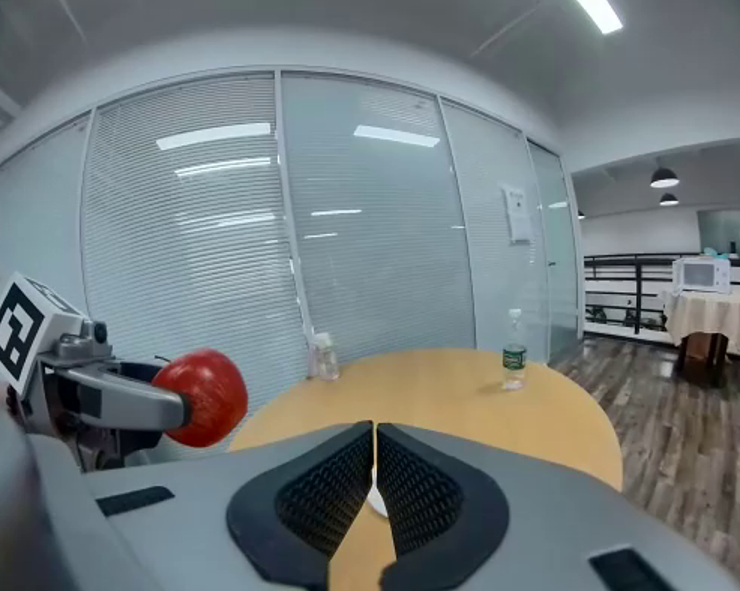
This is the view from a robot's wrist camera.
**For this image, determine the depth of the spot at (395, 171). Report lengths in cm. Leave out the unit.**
120.8

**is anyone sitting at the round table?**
no, there's nobody sitting at the table.

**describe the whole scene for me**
it's an indoor space with a round wooden table in front of glass partitions with blinds, and a couple of clear bottles stand on the table. a gripper on the left is holding a red fruit, while another gripper's dark fingertips fill the bottom of the view. off to the right there's a wood-look floor, a black railing and a table covered with a cloth.

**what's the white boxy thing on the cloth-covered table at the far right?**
it looks like a white microwave.

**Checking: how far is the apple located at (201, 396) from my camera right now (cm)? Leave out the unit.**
13.2

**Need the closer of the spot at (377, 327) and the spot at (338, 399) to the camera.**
spot at (338, 399)

